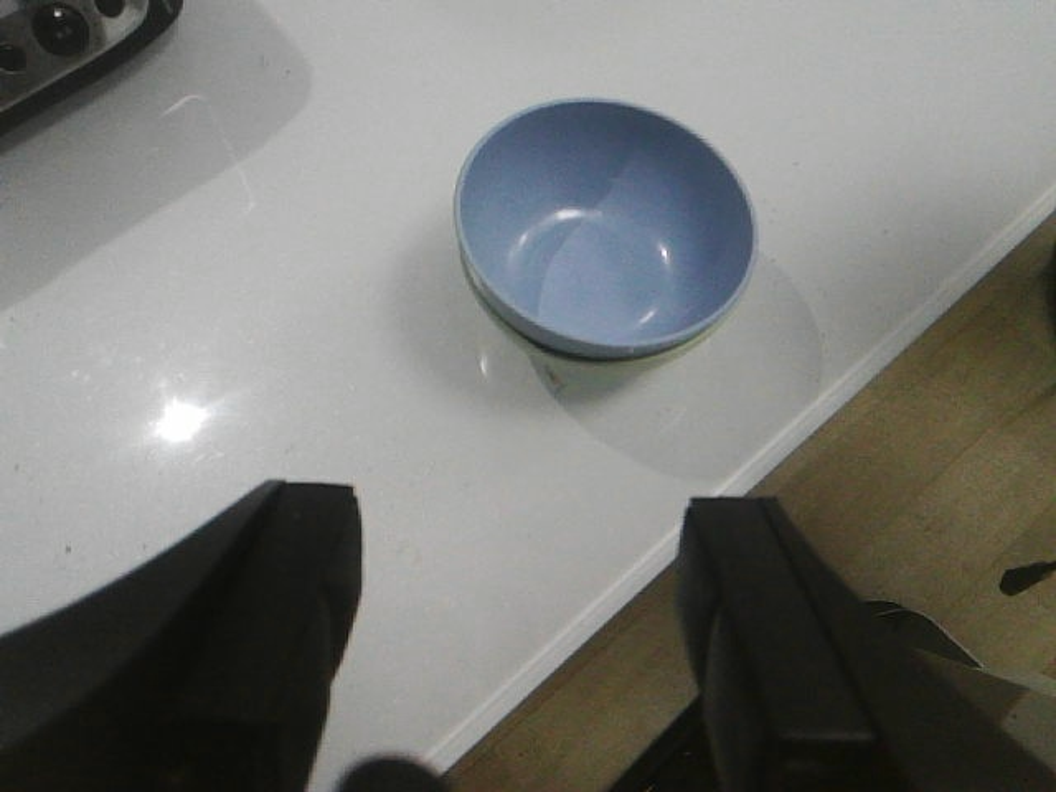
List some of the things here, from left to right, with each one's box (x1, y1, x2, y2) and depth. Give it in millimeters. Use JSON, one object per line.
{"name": "black electronic device", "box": [0, 0, 183, 134], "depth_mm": 444}
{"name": "blue bowl", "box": [455, 101, 756, 360], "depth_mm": 414}

